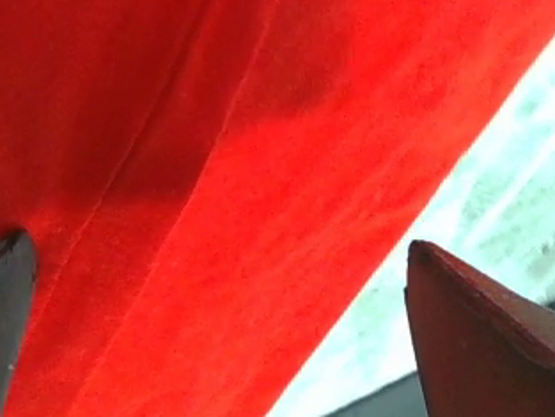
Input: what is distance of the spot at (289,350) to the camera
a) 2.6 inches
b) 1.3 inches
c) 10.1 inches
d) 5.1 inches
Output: c
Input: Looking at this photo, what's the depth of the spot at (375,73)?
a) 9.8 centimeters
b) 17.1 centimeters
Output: b
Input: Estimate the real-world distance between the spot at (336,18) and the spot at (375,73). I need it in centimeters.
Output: 2.2 centimeters.
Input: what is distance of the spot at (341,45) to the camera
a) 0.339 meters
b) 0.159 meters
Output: b
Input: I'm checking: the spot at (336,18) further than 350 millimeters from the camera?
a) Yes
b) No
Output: b
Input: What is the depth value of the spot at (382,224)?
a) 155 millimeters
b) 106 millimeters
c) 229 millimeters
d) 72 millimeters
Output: c
